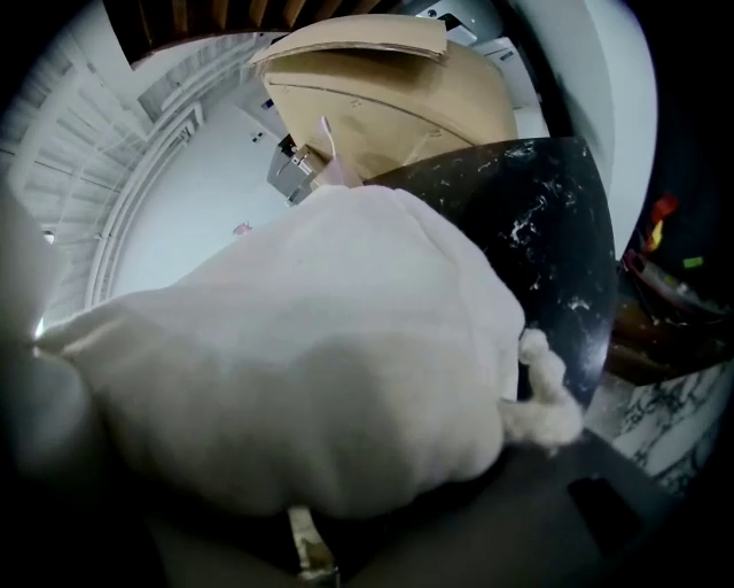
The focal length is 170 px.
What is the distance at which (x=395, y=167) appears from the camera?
31.3 cm

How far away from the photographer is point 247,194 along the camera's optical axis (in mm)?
1850

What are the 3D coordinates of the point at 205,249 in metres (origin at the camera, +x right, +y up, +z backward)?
(-1.919, 0.549, -1.757)

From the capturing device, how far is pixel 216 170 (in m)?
1.53

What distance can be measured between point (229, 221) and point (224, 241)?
27.5cm

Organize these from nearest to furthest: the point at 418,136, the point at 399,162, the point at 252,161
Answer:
1. the point at 418,136
2. the point at 399,162
3. the point at 252,161

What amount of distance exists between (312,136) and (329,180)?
12.5 centimetres

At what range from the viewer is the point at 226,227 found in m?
1.83

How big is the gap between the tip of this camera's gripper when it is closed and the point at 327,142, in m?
0.44

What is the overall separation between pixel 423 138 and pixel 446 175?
91 mm

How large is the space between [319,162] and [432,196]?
33.7 centimetres

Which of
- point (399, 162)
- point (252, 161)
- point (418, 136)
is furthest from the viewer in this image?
point (252, 161)

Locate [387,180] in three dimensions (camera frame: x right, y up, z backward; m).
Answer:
(0.061, 0.228, -0.314)

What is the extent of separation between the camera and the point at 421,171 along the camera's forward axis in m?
0.24

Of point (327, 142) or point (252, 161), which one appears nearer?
point (327, 142)

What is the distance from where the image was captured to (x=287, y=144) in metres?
0.60

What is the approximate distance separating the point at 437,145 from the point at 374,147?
0.12m

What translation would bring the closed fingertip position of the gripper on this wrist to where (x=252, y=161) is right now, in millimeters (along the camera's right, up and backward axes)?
(-1355, 1777, -1636)

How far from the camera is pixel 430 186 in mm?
206

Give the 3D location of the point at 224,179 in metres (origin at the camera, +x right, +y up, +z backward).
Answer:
(-1.673, 1.428, -1.632)

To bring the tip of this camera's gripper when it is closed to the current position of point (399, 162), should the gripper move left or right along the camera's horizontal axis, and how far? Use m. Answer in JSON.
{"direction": "right", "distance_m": 0.093}

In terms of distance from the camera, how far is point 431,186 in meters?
0.20

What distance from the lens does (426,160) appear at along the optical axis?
25.1cm

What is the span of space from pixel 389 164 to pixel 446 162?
0.473 feet

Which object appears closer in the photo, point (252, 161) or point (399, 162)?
point (399, 162)
